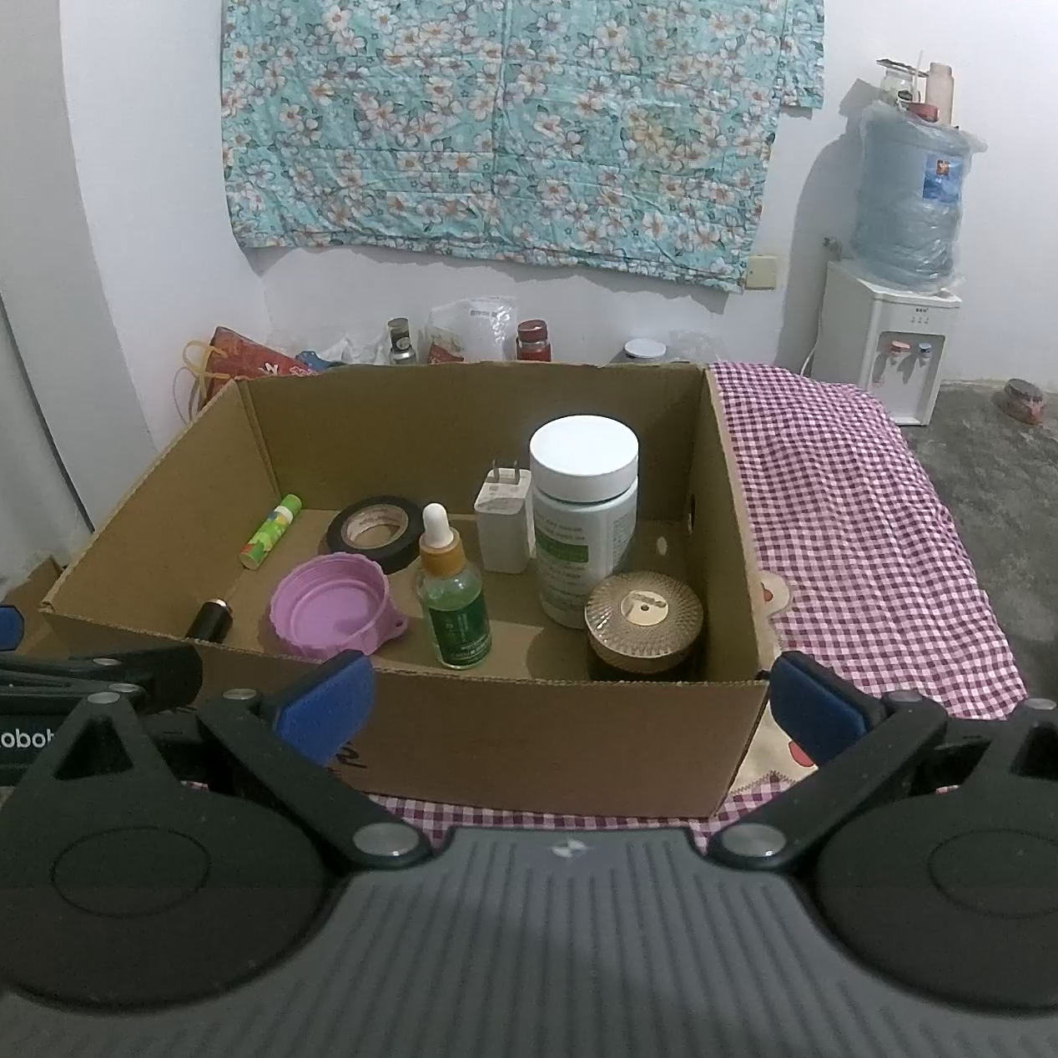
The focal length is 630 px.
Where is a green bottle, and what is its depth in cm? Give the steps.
Position in the image: (447, 585)
Opposite edges: (417, 597), (480, 575)
Apparent span = √((480 − 417)² + (597 − 575)²) = 67 px
Actual span ≈ 3.6 cm
Distance from the camera = focal length × actual span / apparent span = 630 × 3.6 / 67 = 33.9 cm
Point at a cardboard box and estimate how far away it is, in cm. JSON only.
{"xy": [521, 732], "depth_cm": 22.8}
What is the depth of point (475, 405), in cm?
38.2
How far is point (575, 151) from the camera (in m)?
1.192
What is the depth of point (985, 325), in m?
1.386
